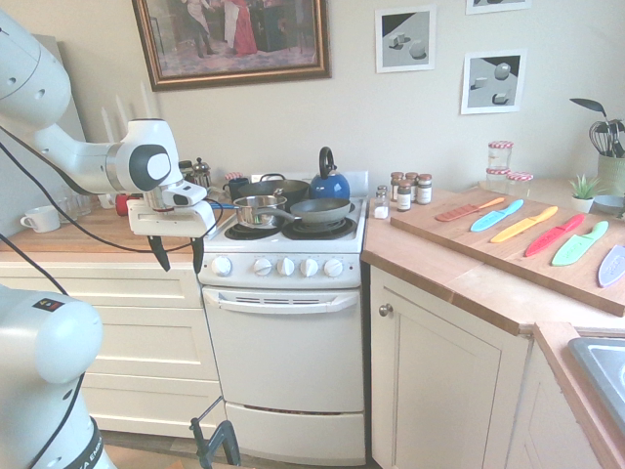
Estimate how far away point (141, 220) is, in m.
0.864
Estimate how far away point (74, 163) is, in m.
0.689
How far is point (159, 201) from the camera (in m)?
0.799
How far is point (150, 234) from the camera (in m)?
0.883
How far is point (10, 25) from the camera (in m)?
0.438
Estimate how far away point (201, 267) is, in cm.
90.4
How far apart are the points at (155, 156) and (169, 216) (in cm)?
16.7
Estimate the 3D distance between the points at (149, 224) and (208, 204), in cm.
14.6
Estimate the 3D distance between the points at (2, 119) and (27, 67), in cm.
9.5
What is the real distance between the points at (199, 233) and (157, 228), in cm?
10.5
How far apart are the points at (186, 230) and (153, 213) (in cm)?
8.3
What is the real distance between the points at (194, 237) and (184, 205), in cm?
8.7
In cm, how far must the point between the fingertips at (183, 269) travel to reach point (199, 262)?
5.8
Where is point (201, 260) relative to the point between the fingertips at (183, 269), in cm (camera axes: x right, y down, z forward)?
5.0, -2.2, -2.1
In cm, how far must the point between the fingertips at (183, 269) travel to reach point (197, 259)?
6.6
